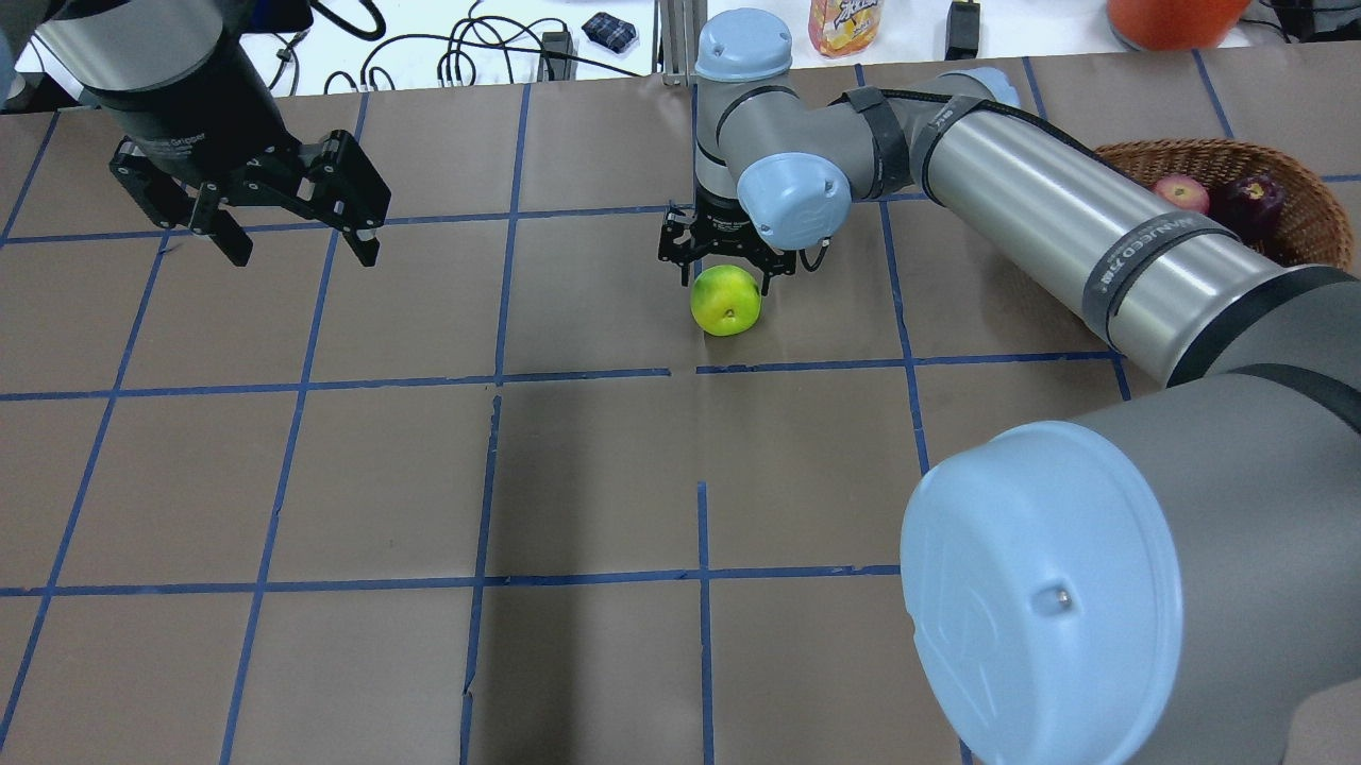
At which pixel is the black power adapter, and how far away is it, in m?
(962, 16), 1.174 m
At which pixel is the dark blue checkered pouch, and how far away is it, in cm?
(611, 34), 120.7 cm
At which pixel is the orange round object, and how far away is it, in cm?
(1160, 24), 109.7 cm
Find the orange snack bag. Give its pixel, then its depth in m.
(837, 28), 1.147 m
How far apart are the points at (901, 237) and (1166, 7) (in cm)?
56.3
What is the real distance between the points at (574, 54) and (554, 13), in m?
0.122
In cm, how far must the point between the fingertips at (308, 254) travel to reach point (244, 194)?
7.5
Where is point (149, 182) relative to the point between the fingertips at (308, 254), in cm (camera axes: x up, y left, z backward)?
3.2, 6.1, 7.2
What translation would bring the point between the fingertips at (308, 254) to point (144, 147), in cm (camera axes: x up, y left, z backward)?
3.5, 2.2, 13.0
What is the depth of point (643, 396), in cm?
87.4
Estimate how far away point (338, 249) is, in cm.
98.7
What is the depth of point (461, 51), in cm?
117.7
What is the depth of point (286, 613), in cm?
79.6
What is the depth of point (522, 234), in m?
0.983
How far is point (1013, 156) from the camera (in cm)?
47.1
